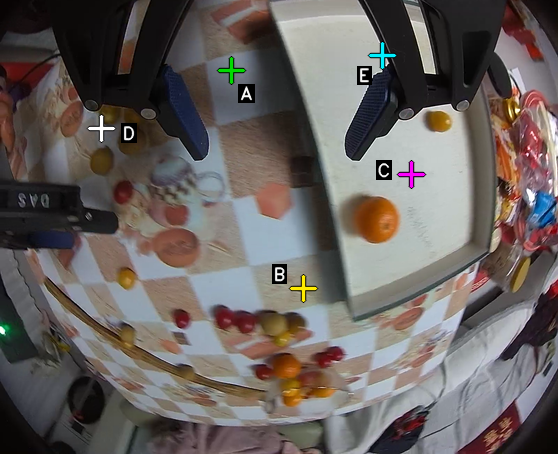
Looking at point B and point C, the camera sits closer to point C.
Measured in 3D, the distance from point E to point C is 11.7 centimetres.
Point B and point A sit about 21.4 centimetres from each other.
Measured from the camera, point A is 14.8 centimetres away.
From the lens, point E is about 14.0 centimetres away.
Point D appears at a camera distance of 15.2 centimetres.
